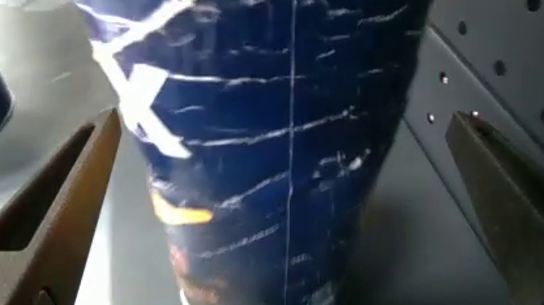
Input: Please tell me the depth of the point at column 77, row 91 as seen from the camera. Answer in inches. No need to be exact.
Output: 10 in
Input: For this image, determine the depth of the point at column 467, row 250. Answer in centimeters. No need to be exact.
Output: 19 cm
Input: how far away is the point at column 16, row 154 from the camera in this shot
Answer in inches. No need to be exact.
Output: 9 in
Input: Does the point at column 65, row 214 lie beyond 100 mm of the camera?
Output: no
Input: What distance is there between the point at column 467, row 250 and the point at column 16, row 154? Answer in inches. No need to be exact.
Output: 9 in
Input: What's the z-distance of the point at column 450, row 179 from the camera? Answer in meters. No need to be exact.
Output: 0.20 m
